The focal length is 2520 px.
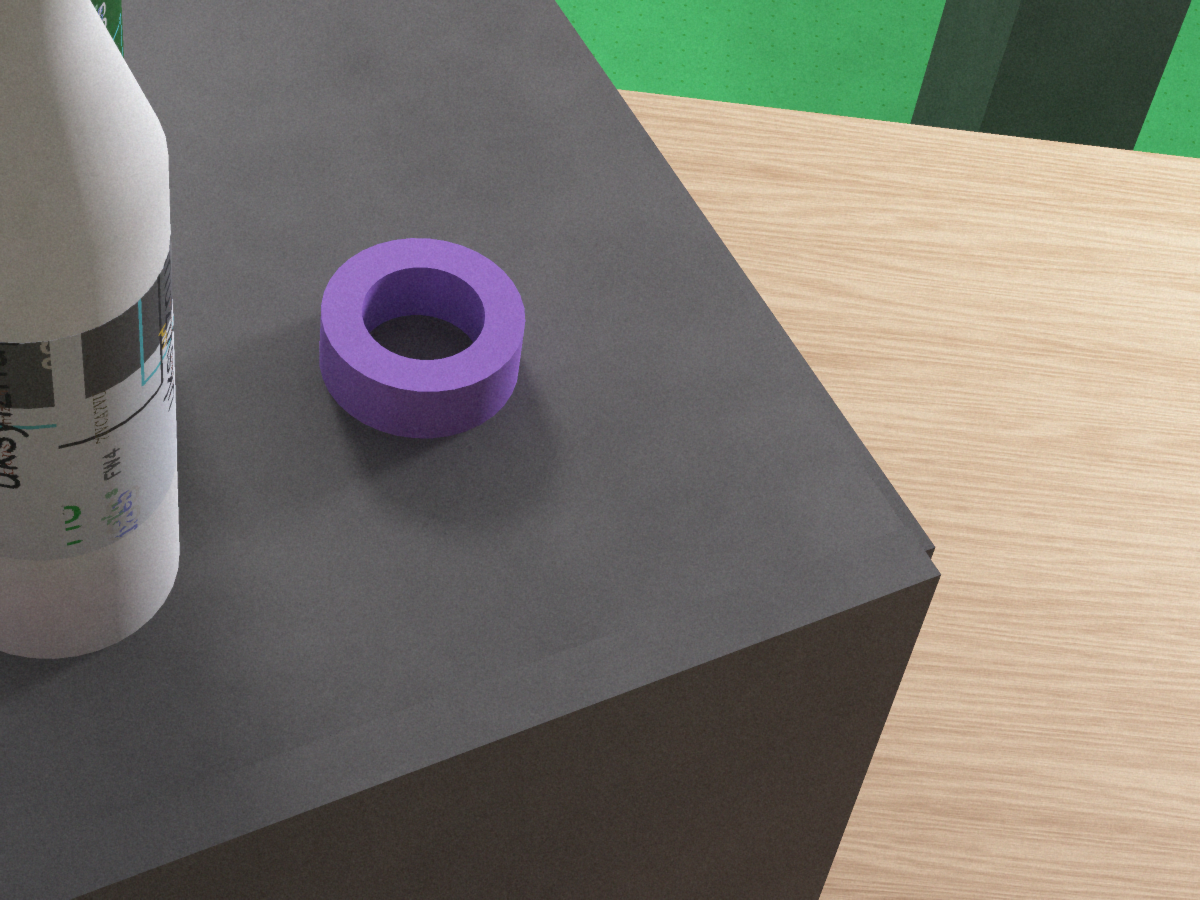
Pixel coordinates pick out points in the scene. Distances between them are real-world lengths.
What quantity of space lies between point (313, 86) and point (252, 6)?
0.123ft

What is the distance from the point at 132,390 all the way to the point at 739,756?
21.2cm

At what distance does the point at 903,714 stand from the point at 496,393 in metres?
0.336

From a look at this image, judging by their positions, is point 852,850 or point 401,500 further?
point 852,850

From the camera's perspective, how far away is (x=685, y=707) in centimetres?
63.1

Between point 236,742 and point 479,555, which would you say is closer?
point 236,742

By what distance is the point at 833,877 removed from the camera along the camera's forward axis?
889 millimetres

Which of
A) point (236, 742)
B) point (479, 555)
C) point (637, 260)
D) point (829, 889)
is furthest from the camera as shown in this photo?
point (829, 889)

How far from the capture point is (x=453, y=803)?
2.004ft

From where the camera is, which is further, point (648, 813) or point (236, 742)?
point (648, 813)

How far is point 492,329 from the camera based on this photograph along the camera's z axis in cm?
65.2

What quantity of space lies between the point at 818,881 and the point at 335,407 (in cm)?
22.5

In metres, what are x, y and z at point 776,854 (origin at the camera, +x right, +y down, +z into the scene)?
(0.051, 0.118, 0.733)

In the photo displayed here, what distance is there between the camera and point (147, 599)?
0.600 metres

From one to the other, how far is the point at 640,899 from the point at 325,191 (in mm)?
218

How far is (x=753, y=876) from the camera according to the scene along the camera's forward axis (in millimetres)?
737

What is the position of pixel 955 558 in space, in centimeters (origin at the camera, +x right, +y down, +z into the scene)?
(13.9, 4.2, 98.4)

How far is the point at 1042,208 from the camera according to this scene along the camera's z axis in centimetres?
111.0

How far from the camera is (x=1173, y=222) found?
1.114m

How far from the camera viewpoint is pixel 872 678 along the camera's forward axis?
67.1 cm

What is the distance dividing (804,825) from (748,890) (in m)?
0.032

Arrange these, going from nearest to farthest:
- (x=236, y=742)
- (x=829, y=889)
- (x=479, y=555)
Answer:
(x=236, y=742), (x=479, y=555), (x=829, y=889)

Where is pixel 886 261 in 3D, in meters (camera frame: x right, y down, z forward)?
(0.123, -0.081, 1.079)
